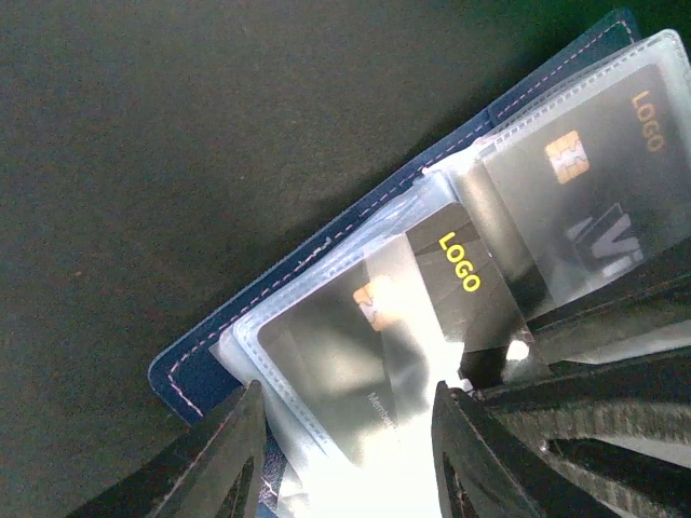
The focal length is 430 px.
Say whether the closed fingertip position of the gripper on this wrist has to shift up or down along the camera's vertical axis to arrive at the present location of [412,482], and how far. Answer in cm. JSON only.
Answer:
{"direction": "down", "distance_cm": 2.4}

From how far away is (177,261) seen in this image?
91 millimetres

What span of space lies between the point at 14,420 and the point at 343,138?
0.09 metres

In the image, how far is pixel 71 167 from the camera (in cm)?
8.2

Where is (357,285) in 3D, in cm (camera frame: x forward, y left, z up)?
(9.2, -0.2, -0.5)

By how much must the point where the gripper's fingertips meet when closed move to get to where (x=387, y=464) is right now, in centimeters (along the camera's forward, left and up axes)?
(1.0, -1.0, -1.8)

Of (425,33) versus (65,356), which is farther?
(425,33)

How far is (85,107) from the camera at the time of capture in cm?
8.2

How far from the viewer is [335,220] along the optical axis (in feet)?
0.34

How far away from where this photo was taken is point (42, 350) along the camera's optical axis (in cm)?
8.3

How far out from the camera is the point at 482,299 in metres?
0.10

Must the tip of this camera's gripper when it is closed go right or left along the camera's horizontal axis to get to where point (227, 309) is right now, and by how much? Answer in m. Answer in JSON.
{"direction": "left", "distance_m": 0.028}

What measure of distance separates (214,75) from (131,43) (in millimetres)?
16

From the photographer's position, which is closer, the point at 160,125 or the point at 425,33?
the point at 160,125

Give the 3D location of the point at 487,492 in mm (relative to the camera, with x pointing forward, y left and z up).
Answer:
(61, -21, -33)

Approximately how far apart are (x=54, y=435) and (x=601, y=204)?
13.8cm

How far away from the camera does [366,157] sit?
0.11 meters

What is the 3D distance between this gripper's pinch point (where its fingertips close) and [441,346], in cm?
2.6

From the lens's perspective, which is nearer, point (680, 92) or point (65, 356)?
point (65, 356)

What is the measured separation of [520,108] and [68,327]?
11.7 centimetres

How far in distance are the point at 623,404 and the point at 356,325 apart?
0.174 feet

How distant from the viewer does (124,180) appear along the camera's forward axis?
8.6 cm

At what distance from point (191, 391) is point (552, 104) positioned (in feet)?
0.35

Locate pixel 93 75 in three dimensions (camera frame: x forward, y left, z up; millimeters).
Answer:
(81, 50, 37)

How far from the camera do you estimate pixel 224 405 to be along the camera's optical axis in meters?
0.08
